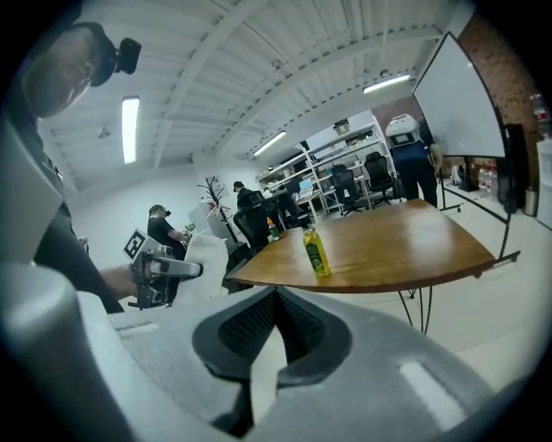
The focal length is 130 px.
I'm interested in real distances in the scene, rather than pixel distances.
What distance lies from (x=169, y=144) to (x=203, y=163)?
99.3 cm

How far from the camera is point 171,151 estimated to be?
7.395 feet

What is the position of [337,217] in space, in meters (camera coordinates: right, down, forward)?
(1.500, -0.108, 3.063)

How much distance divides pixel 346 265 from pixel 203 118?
2986 mm

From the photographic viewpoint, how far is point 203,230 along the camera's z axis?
2.406 meters

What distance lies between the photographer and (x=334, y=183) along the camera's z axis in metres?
2.563

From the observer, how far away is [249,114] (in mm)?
2246

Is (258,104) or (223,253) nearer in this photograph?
(223,253)

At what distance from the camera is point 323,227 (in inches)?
31.38

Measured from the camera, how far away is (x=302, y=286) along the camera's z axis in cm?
39.8

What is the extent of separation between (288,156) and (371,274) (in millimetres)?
5326

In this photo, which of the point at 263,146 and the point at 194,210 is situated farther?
the point at 263,146

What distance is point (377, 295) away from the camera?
836 millimetres

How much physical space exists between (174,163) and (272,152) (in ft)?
10.139

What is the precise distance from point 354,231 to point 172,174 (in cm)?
352.4

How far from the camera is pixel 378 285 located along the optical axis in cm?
26.3

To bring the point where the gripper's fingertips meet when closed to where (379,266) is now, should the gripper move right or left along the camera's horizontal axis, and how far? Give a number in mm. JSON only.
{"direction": "right", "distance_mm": 306}

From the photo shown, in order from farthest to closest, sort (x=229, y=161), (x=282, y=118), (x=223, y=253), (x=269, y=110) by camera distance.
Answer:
(x=229, y=161)
(x=282, y=118)
(x=269, y=110)
(x=223, y=253)

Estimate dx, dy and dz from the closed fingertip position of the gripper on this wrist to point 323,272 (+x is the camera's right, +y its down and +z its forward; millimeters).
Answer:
(154, 110, 284)

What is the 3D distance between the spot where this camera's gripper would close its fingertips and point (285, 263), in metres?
0.504

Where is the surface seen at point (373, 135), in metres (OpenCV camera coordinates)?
(2.527, -2.278, 2.609)

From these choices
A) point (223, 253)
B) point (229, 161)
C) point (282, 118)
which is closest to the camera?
point (223, 253)

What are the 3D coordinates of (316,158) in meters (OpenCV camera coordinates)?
(1.273, -2.016, 3.842)

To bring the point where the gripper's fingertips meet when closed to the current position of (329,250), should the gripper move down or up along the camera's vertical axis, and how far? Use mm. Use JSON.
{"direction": "down", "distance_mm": 72}

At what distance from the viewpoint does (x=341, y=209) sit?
121.25 inches

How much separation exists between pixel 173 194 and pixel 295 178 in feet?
10.791

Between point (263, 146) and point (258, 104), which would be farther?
point (263, 146)
